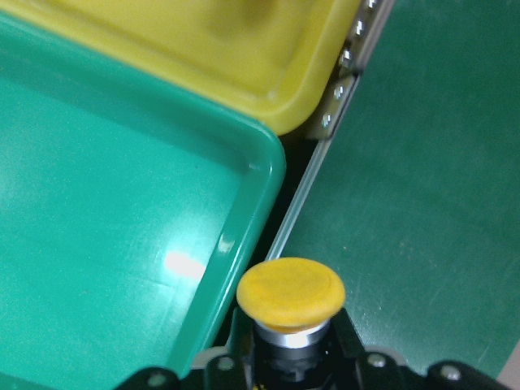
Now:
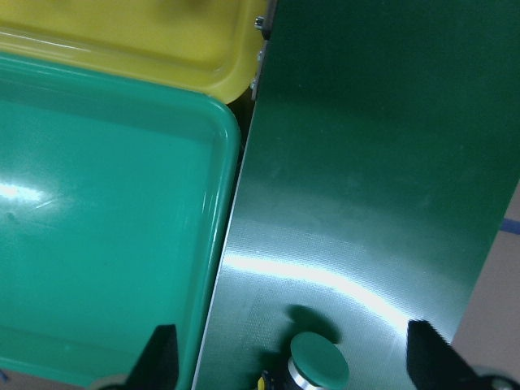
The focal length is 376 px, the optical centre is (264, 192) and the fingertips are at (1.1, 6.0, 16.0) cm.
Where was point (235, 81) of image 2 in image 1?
[292, 113]
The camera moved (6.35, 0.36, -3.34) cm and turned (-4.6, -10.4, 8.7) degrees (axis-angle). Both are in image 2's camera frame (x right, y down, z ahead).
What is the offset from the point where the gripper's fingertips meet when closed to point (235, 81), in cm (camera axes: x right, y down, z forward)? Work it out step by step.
Match in image 1: (292, 113)
Lens distortion: small
With the camera's turn undone = (292, 113) rotated by (4.6, 10.4, -8.7) degrees = (348, 69)
Disparity in x = 348 - 235 = 113 px
Pixels from centre = 348 - 264 = 84 px
Depth = (focal length * move right - pixels from centre * move ahead) / disparity = (376 * 6.35 - 84 * (-3.34)) / 113 = (2387.6 - (-280.56)) / 113 = 2668.16 / 113 = 23.6 cm
Right of the camera = (x - centre x) * depth / focal length = (235 - 264) * 23.6 / 376 = -1.8 cm
Down from the camera = (y - centre y) * depth / focal length = (81 - 192) * 23.6 / 376 = -7.0 cm
From the fingertips = (right, down, depth) - fingertips = (-1.8, -7.0, 23.6) - (1.1, 6.0, 16.0) = (-2.9, -13.0, 7.6) cm
Would the fingertips close on that exact spot? no
